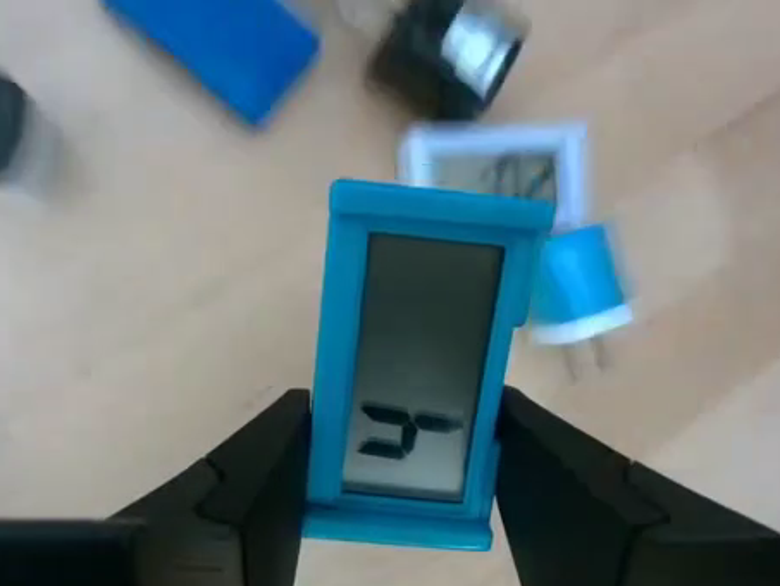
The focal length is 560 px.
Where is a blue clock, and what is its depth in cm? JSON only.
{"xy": [433, 249], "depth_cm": 8.3}
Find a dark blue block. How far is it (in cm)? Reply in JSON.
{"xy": [245, 45], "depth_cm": 17.3}
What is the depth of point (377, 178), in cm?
20.0
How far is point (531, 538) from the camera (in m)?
0.082
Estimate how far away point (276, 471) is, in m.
0.071
